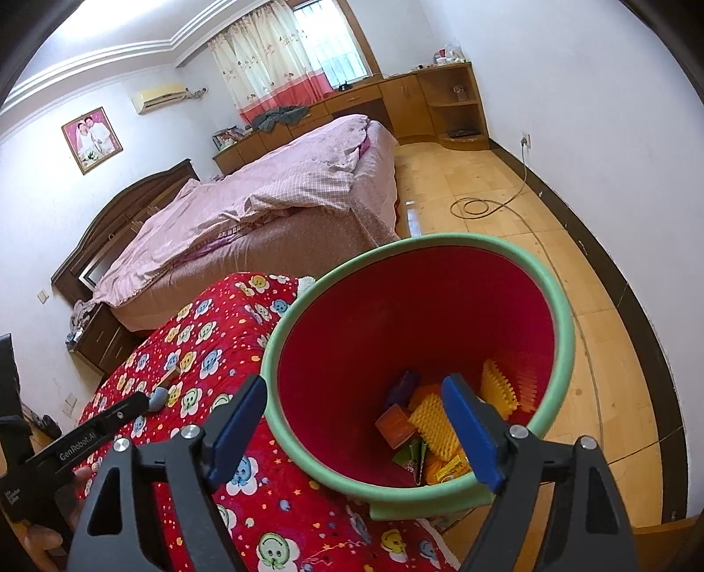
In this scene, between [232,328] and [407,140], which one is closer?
[232,328]

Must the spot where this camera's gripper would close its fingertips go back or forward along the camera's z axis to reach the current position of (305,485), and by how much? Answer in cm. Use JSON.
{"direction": "forward", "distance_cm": 2.5}

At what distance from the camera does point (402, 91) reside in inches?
79.79

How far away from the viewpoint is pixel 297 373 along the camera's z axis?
0.24m

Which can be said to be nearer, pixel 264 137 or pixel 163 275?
pixel 163 275

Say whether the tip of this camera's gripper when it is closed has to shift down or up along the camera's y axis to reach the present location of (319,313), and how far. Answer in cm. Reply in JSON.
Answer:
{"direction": "up", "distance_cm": 2.9}

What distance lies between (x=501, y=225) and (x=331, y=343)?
1.19 meters

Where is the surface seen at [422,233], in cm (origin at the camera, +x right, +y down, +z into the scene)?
(34.5, -35.9, 128.5)

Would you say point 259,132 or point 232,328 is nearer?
point 232,328

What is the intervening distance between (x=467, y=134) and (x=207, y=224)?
224.7 cm

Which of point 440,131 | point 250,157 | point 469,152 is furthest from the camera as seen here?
point 250,157

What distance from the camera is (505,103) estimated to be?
3.654 ft

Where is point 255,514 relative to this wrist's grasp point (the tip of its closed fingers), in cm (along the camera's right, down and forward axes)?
(-7.2, 11.4, 1.4)

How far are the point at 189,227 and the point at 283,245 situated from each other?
848mm

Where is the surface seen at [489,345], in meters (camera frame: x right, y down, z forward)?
(0.171, 0.049, 0.307)

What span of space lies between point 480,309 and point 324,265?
63.4 cm

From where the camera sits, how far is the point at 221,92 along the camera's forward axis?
8.168 ft

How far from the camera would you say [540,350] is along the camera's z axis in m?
0.18

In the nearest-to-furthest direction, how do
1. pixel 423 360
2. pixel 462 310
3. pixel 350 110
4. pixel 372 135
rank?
pixel 462 310 < pixel 423 360 < pixel 372 135 < pixel 350 110

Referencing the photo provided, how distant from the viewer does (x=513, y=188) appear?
1.31 metres

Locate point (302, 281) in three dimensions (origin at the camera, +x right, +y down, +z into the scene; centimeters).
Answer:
(-10.1, -4.8, 53.7)

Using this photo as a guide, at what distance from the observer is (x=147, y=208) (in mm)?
1943

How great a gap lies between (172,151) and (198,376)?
336.9cm

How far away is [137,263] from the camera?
137.0 centimetres

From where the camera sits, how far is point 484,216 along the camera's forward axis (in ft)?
3.98

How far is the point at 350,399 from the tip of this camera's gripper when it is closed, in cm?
21.2

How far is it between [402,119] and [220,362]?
2.93 metres
